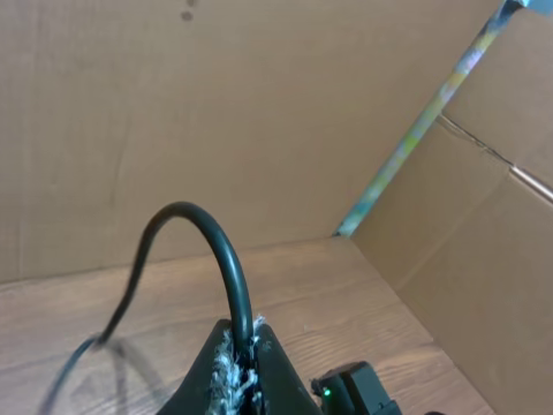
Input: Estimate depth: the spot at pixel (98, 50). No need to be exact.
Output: Somewhere near 449 millimetres.
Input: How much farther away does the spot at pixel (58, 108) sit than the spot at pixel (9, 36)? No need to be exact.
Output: By about 84 millimetres.
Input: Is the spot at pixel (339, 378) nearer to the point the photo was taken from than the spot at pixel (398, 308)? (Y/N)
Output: Y.
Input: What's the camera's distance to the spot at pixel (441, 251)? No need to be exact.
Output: Maybe 976 millimetres.
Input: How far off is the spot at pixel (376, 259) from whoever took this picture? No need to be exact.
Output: About 1131 millimetres from the camera.
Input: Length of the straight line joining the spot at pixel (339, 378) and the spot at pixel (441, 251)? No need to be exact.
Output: That's roughly 646 millimetres.
